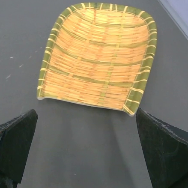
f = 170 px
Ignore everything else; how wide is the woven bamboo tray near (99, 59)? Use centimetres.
Close to 15.7 cm.
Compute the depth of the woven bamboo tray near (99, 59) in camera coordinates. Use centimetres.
Approximately 27.3 cm.
